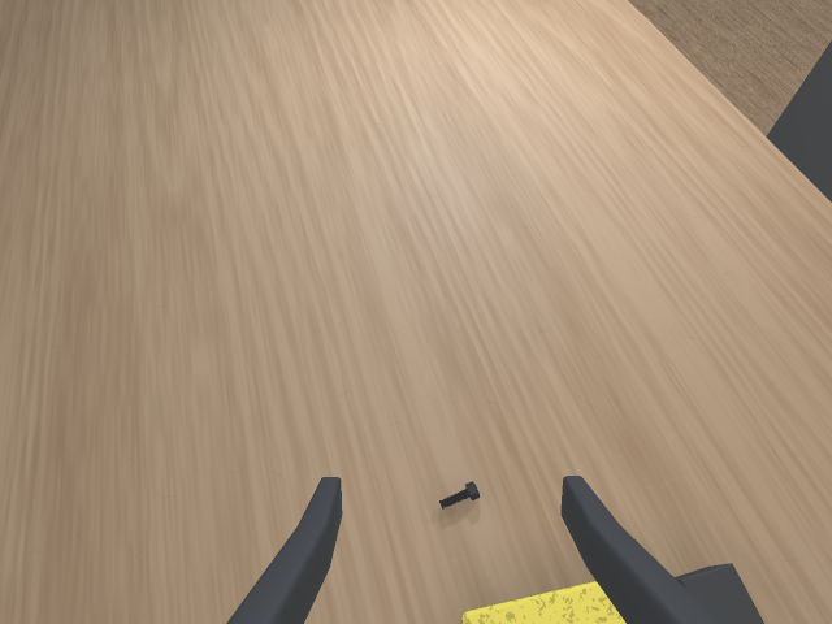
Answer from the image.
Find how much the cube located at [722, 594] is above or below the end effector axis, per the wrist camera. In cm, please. 11.8 cm down
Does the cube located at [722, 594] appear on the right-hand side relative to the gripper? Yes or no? yes
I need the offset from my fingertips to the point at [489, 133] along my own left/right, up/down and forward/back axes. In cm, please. 6.4 cm right, then 14.4 cm up, then 38.4 cm forward
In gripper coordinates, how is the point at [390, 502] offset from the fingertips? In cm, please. 2.5 cm left, then 10.7 cm down, then 16.2 cm forward
